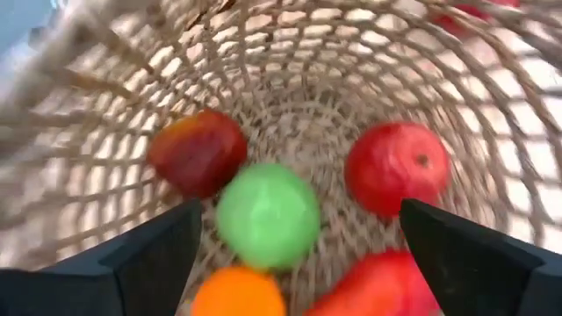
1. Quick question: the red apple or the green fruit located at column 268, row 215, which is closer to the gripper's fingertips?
green fruit
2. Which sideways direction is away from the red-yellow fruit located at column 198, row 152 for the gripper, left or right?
right
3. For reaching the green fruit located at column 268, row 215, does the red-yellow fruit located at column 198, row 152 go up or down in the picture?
down
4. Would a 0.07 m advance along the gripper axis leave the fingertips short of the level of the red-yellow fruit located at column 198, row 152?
Yes.
